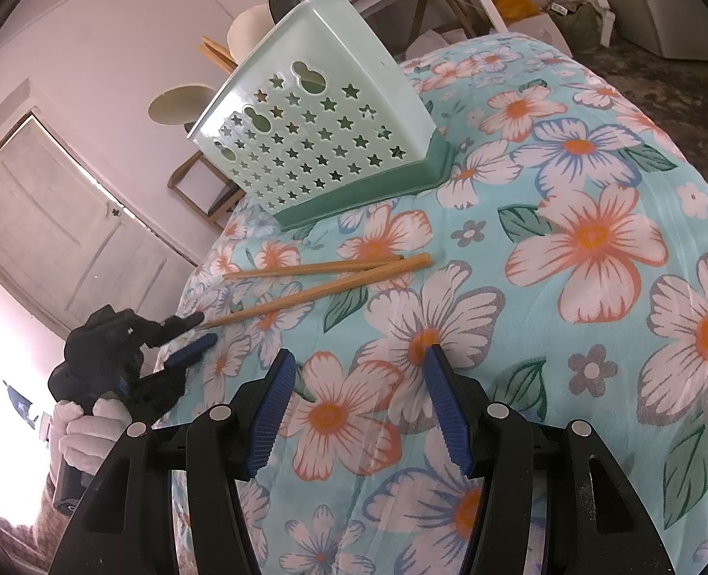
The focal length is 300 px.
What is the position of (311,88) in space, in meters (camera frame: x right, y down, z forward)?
(-0.026, -0.117, 0.143)

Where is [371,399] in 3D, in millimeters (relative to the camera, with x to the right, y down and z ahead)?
(7, 46, 116)

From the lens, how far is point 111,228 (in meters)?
1.285

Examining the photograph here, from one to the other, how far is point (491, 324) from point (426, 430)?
0.151 ft

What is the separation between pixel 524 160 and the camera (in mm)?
129

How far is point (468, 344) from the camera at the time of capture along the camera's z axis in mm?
104

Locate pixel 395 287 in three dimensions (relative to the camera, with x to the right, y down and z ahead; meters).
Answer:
(0.020, 0.000, 0.143)

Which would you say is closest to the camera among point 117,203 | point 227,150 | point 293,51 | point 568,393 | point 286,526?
point 568,393

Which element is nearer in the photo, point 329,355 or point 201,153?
point 329,355

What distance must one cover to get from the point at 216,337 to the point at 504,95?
0.310 m

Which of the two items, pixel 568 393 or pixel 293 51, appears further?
pixel 293 51

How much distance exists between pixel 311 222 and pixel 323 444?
19.1cm

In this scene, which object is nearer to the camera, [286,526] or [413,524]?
[413,524]

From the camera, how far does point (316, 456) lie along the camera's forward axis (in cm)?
11.4

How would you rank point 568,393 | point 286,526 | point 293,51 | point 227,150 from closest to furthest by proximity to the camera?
point 568,393
point 286,526
point 293,51
point 227,150

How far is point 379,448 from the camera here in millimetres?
101

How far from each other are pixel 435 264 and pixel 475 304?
0.032m

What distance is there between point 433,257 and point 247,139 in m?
0.169

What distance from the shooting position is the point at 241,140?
0.659 ft

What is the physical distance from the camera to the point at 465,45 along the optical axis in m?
0.270

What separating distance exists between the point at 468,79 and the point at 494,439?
29.5 centimetres

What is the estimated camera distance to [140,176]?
4.006 feet

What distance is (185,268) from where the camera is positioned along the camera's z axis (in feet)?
5.462
